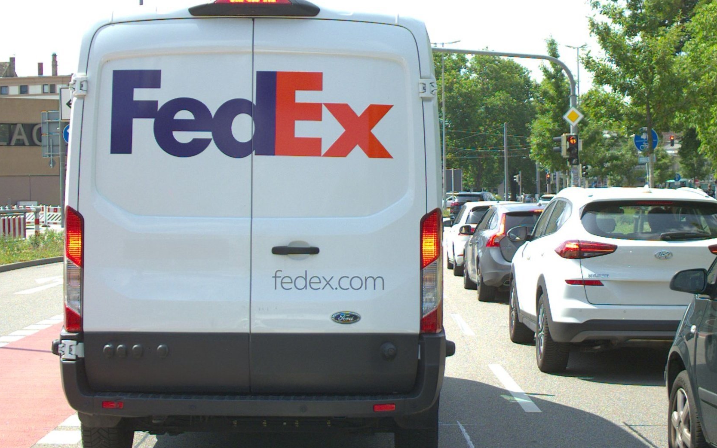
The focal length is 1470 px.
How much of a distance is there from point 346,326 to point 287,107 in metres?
1.12

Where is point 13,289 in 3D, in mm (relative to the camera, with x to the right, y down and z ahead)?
(-5446, 1023, 23199)

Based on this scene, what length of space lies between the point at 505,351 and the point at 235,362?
25.7 feet

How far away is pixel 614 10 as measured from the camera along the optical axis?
89.8 ft

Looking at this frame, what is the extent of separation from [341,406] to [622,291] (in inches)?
220

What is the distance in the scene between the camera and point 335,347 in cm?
723

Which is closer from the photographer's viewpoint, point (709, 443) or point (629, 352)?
point (709, 443)

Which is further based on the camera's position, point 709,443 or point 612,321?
point 612,321

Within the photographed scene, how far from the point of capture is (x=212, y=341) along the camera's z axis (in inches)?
286

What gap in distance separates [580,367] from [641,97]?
50.1 ft

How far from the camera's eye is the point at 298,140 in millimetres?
7332

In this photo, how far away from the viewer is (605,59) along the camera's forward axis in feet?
88.2

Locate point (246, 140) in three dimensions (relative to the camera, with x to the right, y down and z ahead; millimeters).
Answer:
(-560, -412, 7318)

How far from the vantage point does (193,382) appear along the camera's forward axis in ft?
23.9

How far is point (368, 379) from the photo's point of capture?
284 inches

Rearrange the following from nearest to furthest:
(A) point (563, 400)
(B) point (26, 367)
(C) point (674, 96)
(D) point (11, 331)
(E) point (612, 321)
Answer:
(A) point (563, 400) < (E) point (612, 321) < (B) point (26, 367) < (D) point (11, 331) < (C) point (674, 96)

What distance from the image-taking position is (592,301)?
12356mm

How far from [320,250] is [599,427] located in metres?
3.46

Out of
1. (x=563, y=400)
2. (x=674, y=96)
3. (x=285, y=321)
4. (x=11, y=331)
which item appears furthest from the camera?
(x=674, y=96)

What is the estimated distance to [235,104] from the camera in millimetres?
7353

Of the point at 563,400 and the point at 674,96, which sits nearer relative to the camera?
the point at 563,400

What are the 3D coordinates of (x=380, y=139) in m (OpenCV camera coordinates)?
(0.11, -0.42, 7.33)

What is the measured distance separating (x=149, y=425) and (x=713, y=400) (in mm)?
2989
